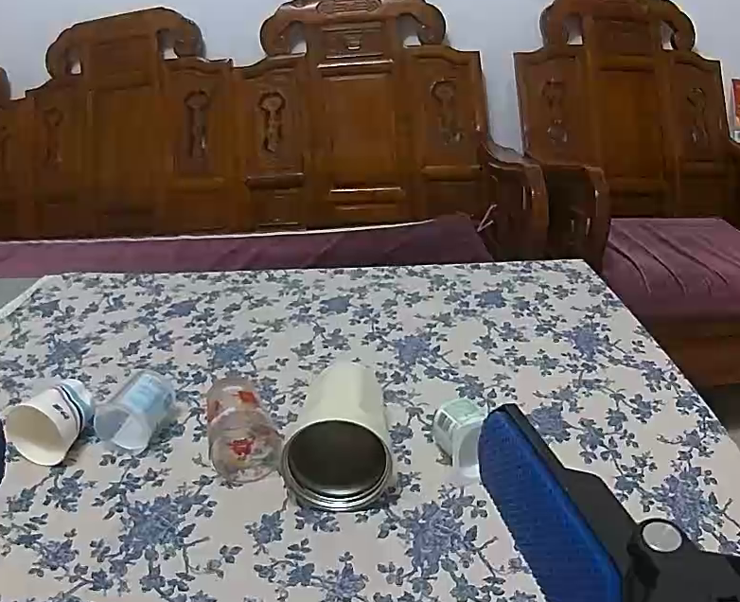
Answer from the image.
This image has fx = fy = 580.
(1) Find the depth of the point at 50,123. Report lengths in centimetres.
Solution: 157.7 centimetres.
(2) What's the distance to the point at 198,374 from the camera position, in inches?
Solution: 26.4 inches.
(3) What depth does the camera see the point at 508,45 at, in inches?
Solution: 61.0 inches.
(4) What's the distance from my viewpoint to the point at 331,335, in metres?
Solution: 0.767 metres.
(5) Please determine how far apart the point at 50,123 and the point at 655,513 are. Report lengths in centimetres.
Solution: 184.6 centimetres.
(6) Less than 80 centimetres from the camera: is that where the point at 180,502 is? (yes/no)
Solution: Yes.
